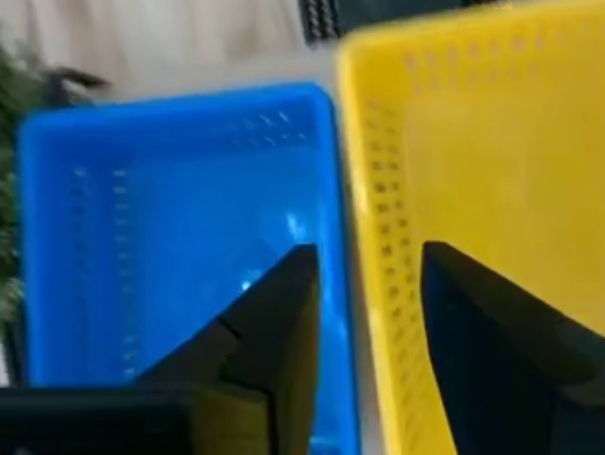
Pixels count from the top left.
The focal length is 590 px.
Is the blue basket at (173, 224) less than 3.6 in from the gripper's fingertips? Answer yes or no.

no

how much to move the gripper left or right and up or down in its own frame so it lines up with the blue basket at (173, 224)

left by 2.9 in, down by 2.3 in

